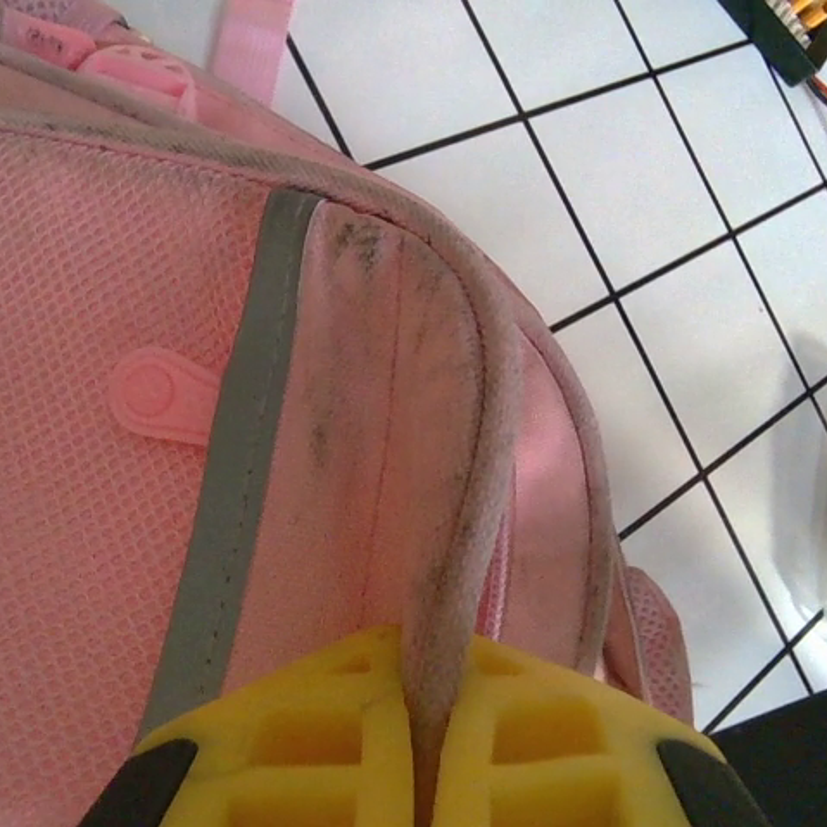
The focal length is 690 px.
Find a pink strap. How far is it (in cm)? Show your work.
Pixel: (249, 44)
Edge pixels: (214, 37), (281, 53)
Apparent span = √((281 − 214)² + (53 − 37)²) = 69 px
Actual span ≈ 2.8 cm
Depth = focal length × actual span ÷ apparent span = 690 × 2.8 ÷ 69 = 28.0 cm
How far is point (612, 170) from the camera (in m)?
0.355
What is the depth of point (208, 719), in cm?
6.7
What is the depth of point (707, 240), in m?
0.374
